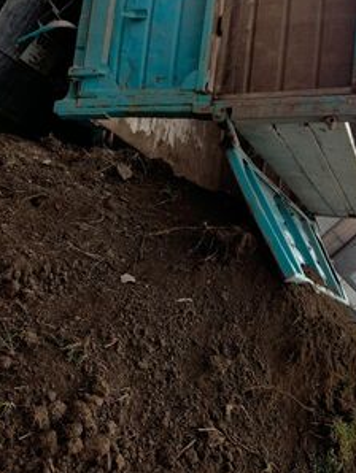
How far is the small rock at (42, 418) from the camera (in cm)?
188.0
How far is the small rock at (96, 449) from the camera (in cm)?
193.8
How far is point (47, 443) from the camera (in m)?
1.84
